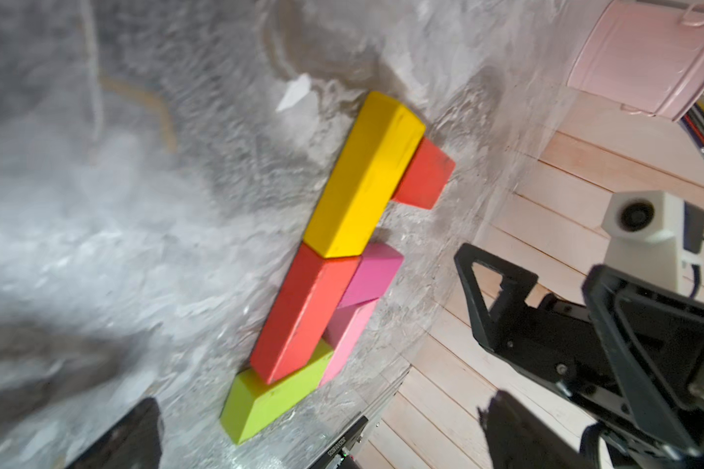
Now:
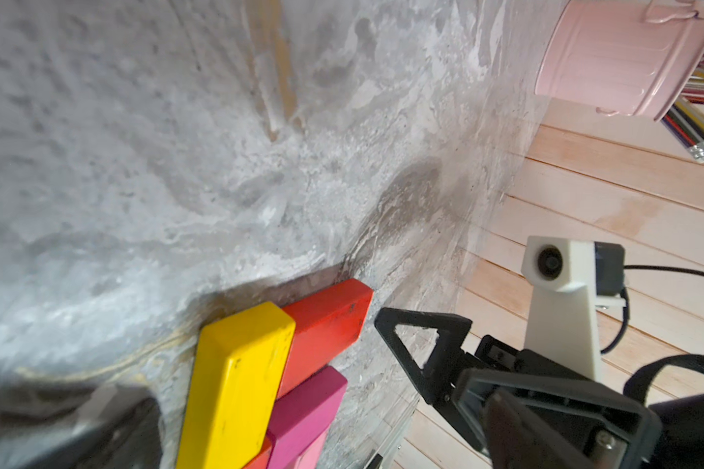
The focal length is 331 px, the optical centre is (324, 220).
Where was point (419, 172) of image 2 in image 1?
[492, 82]
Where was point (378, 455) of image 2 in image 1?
[364, 417]
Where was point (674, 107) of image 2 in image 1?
[695, 106]
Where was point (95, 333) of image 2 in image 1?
[326, 7]
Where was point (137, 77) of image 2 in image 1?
out of view
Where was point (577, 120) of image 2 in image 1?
[591, 131]
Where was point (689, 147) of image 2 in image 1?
[701, 148]
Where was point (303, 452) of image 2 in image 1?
[360, 306]
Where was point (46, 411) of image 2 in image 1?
[280, 58]
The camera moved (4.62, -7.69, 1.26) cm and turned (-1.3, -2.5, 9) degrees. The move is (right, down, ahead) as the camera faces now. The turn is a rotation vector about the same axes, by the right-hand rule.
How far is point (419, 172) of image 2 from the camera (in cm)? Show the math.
Match in image 1: (492, 82)
Lens distortion: small, but non-square pixels can throw off triangulation
Estimated depth ≈ 18.8 cm
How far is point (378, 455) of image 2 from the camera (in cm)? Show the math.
Match in image 1: (364, 417)
Lens distortion: small, but non-square pixels can throw off triangulation
Estimated depth ≈ 50.9 cm
